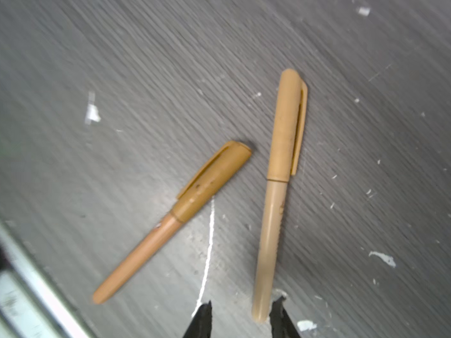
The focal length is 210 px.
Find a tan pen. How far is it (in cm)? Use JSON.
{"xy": [289, 127], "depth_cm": 12.0}
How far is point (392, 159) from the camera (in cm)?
12.5
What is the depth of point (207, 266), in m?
0.14
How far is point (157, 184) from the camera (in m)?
0.14
